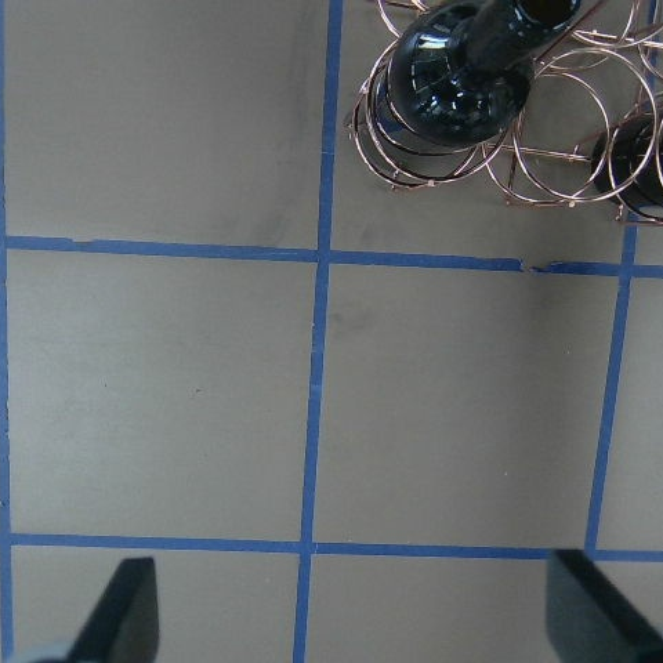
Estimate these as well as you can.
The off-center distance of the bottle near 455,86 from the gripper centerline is 6.0 cm right.
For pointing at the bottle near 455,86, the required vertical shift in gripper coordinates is up.
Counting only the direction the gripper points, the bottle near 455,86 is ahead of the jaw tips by 15.2 cm.
